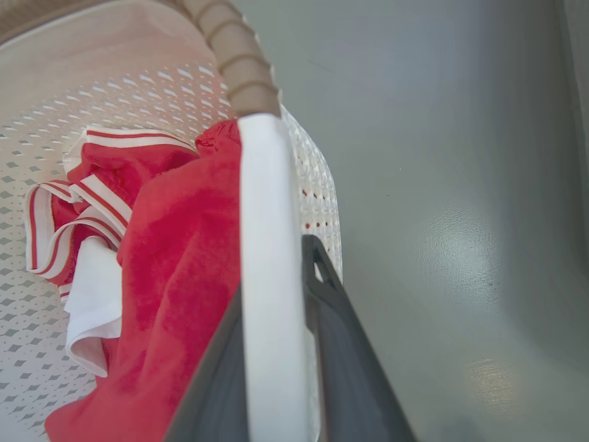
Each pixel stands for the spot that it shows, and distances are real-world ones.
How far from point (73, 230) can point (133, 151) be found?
8.5cm

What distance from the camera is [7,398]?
0.184 metres

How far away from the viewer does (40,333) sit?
21.8 cm

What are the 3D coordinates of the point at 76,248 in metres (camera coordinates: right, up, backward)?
(-0.167, -0.022, -0.220)

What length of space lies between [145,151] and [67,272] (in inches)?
4.76

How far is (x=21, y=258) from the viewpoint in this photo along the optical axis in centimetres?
21.8

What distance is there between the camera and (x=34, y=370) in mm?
203

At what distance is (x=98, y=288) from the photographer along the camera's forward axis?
19.0cm

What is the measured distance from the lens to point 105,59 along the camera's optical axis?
0.139m

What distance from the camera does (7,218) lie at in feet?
0.702

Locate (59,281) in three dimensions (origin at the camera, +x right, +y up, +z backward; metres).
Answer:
(-0.183, -0.047, -0.220)

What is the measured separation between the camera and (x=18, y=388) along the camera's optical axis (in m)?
0.192

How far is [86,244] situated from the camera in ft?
0.669

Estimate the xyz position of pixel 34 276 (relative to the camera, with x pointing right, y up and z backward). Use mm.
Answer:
(-206, -44, -221)

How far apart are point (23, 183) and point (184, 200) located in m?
0.180
